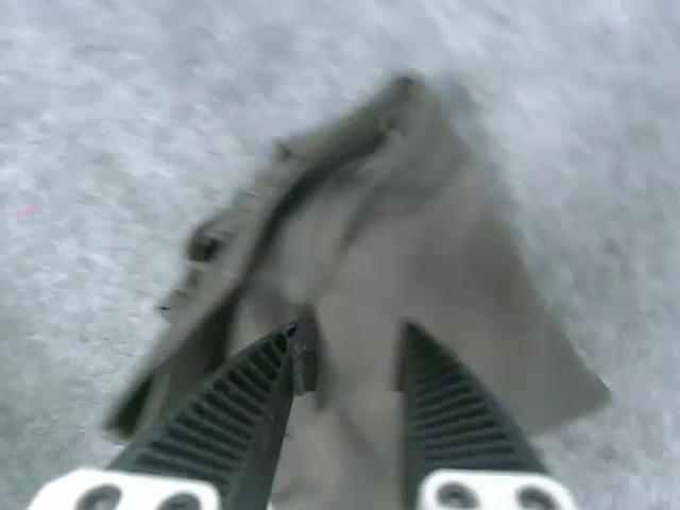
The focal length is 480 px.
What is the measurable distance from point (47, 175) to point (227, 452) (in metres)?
0.155

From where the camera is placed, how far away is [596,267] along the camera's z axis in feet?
0.698

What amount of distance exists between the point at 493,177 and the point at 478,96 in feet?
0.108

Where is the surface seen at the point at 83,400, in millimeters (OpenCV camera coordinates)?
(-121, 66, 218)

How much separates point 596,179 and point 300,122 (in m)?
0.125

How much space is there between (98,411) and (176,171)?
11.9 cm

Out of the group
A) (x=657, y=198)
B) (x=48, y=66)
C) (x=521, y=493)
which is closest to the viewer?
(x=521, y=493)

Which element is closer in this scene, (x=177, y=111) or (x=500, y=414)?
(x=500, y=414)

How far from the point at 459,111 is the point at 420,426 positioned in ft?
0.443

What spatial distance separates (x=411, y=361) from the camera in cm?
11.3

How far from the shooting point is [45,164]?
186mm

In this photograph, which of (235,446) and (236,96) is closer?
(235,446)

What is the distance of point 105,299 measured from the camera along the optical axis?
20.4cm

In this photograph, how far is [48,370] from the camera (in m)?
0.213

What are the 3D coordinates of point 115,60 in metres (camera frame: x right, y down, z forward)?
(-0.086, -0.072, 0.176)

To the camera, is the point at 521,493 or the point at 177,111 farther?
the point at 177,111

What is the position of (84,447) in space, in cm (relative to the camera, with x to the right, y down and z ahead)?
(-12.5, 9.1, 22.7)

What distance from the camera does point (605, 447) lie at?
0.243 meters

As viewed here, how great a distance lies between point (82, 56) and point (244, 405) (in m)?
0.150

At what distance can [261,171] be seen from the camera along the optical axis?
19.1cm

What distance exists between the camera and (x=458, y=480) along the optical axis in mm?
75

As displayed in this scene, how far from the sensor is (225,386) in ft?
0.331

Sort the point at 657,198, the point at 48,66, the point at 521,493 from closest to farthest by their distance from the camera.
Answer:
the point at 521,493 → the point at 48,66 → the point at 657,198
